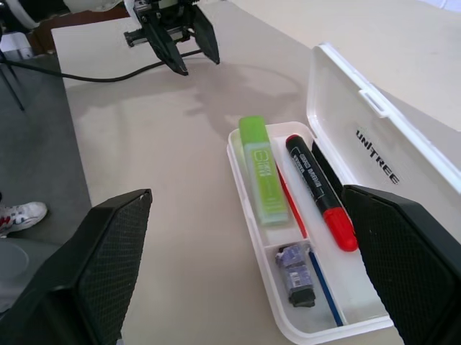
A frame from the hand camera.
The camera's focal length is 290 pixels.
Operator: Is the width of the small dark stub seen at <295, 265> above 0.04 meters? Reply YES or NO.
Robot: NO
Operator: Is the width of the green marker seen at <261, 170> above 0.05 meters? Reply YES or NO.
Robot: NO
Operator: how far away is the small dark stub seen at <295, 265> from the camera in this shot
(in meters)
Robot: around 0.203 meters
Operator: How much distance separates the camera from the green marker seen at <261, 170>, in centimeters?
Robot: around 25.6 centimeters
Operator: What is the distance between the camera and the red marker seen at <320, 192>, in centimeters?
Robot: around 24.2 centimeters
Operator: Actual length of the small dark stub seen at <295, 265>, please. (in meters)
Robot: around 0.042 meters
